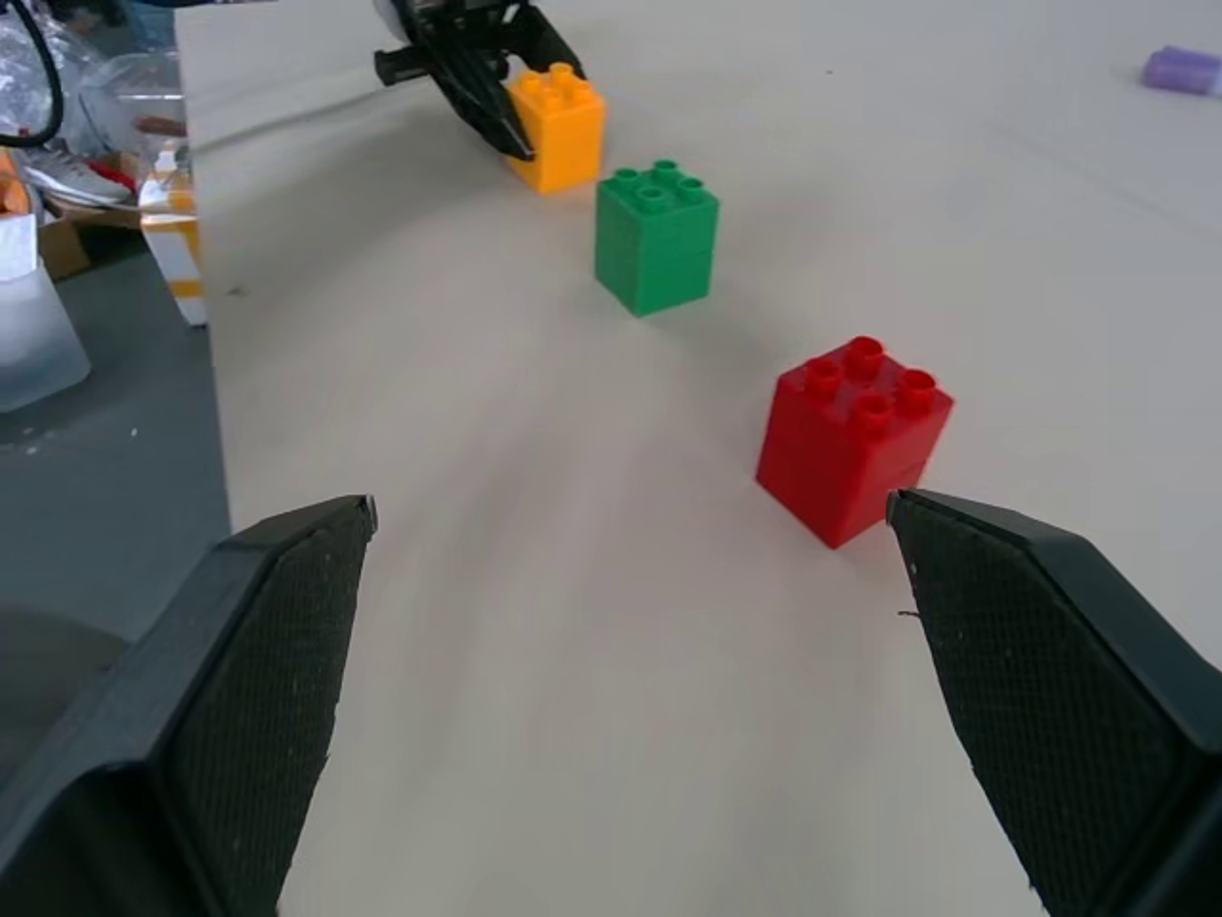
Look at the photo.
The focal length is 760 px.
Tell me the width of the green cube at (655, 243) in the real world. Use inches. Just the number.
1.7

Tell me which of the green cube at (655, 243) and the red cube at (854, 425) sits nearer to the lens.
red cube

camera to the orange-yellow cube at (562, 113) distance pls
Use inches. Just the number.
12.4

